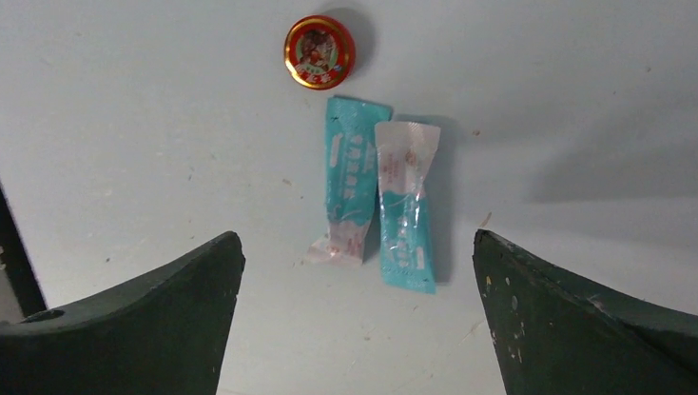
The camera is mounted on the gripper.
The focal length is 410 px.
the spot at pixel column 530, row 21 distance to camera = 5 in
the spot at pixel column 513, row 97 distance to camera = 6 in
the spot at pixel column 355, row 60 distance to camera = 6 in
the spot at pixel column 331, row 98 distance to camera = 6 in
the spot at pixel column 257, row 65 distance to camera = 6 in
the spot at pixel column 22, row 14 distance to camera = 7 in
